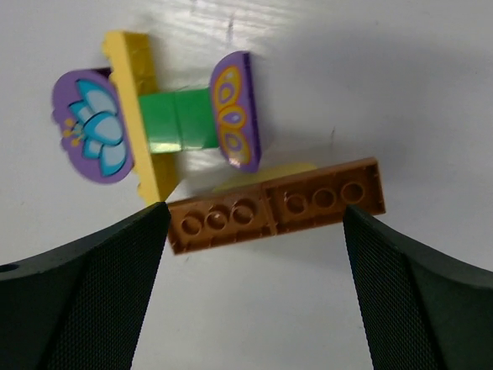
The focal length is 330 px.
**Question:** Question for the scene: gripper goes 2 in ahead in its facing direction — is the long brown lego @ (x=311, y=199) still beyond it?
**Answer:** no

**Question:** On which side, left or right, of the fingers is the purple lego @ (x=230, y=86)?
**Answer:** Confirmed: left.

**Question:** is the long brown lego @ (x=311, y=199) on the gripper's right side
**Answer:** yes

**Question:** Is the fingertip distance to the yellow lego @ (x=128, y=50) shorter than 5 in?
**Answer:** yes

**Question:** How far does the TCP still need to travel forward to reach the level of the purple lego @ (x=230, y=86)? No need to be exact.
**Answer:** 0.06 m from the fingertips.

